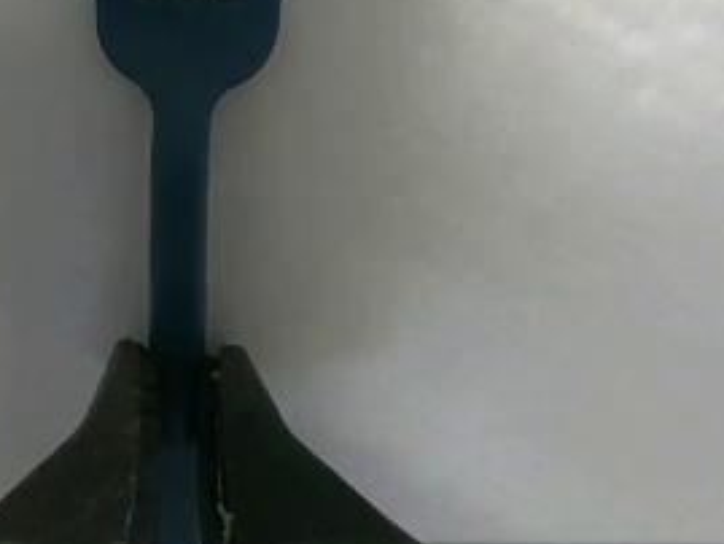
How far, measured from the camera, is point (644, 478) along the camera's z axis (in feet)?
0.531

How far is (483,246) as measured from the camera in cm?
14.4

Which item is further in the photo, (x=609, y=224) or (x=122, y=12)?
(x=609, y=224)

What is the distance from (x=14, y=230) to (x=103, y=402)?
35 mm

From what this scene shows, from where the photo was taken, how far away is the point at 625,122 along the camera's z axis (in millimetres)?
137

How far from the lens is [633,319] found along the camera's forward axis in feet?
0.492

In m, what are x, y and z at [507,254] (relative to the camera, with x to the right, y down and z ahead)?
(0.018, -0.002, 0.145)

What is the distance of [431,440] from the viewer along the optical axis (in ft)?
0.515

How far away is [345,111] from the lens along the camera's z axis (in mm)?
134

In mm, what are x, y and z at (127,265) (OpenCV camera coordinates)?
(-32, -1, 142)

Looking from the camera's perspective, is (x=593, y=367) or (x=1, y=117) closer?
(x=1, y=117)

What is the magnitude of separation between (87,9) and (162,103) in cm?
1.6

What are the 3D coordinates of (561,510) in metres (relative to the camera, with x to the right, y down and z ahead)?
(0.028, 0.035, 0.164)

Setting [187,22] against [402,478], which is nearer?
[187,22]

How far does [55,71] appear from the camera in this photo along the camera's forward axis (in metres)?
0.130

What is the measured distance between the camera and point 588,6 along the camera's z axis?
13.1 centimetres

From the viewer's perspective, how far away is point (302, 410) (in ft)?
0.505

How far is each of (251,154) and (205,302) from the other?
0.066 ft

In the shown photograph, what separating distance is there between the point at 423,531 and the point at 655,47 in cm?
7.7

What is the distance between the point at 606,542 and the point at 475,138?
0.067 meters

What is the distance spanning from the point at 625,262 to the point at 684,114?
0.068ft
